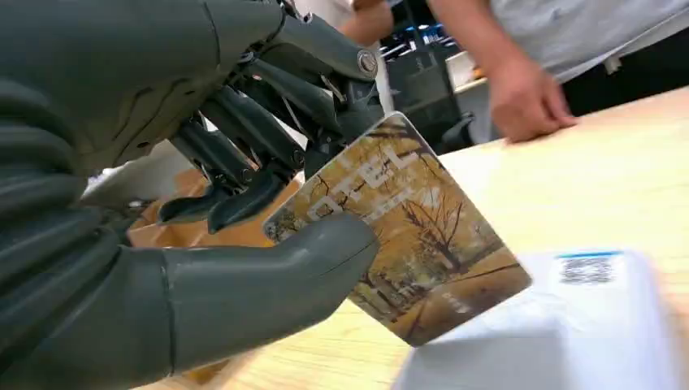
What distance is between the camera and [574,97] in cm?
47.3

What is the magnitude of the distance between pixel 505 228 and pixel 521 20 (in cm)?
33.0

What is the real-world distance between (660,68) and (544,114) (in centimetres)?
13.5

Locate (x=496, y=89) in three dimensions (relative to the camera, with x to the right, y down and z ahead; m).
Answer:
(0.188, -0.146, 0.457)

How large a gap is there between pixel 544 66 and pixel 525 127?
10.0 cm

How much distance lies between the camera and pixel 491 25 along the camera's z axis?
1.528 ft

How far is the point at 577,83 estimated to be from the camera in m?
0.463

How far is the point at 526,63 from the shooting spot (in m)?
0.443

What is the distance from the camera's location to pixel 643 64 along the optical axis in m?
0.413

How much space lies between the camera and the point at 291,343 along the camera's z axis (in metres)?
0.261

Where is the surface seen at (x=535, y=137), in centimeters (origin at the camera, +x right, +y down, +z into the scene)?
(23.7, -8.2, 45.0)

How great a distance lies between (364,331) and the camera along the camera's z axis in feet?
0.782

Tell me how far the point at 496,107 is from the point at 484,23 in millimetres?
121

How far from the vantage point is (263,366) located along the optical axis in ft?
0.822
